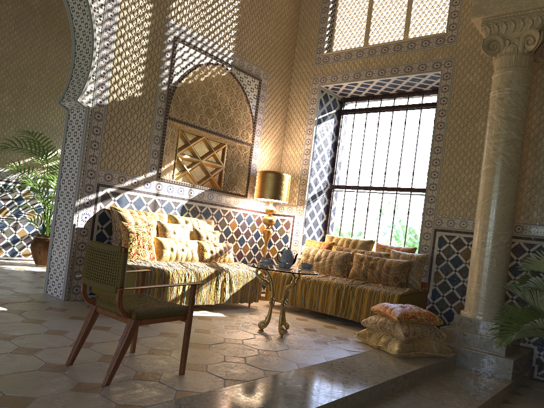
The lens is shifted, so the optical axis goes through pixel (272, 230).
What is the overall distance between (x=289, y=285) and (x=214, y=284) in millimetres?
1894

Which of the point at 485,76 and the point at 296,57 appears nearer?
the point at 485,76

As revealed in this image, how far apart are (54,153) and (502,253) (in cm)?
1071

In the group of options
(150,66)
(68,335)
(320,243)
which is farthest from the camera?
(320,243)

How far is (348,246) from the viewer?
968 centimetres

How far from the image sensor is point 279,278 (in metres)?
9.45

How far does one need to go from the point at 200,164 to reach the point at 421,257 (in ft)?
15.6

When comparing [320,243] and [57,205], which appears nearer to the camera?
[57,205]

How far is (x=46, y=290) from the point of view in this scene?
25.8ft

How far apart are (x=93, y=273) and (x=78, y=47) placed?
506 centimetres

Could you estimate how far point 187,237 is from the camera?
8603 millimetres

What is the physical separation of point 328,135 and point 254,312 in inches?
194

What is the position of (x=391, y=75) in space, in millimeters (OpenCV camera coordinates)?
(2463, -3192, 9713)

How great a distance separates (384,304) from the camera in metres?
7.11

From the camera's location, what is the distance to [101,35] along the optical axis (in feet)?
24.8

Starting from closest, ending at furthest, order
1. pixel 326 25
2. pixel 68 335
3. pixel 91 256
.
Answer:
pixel 91 256 → pixel 68 335 → pixel 326 25

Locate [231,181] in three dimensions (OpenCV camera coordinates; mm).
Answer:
(-884, -1065, 10369)

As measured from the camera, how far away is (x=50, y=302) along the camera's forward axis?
7230 mm

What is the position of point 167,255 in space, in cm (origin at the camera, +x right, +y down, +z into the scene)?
(-177, 43, 798)

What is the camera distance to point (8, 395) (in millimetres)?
3626

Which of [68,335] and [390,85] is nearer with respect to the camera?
[68,335]

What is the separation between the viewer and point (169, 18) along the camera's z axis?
8518mm

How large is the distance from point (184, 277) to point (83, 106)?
3144 mm
